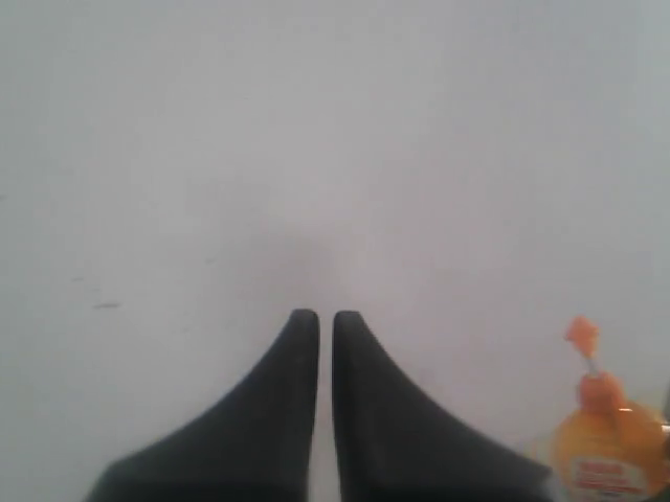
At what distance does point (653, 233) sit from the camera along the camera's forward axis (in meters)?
0.471

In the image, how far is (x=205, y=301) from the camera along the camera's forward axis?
14.11 inches

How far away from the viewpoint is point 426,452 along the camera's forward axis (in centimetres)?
5.8

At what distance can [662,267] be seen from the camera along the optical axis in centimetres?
47.8

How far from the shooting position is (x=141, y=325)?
352 millimetres

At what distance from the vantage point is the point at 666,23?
1.437 ft

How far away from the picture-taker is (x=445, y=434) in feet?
0.207
